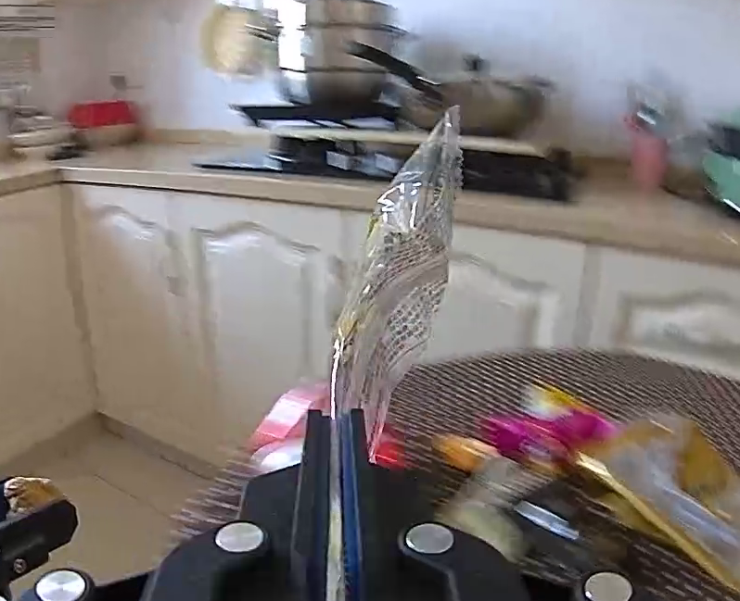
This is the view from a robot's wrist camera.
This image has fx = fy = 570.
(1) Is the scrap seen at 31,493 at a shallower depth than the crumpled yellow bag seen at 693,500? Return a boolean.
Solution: true
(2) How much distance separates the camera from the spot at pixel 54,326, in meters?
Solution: ~1.308 m
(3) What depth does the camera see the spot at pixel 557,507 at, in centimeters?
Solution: ~30.6 cm
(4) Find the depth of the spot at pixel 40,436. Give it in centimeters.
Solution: ~130.8 cm
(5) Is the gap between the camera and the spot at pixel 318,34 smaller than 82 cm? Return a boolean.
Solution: false
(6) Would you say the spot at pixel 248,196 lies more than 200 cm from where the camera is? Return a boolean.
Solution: false
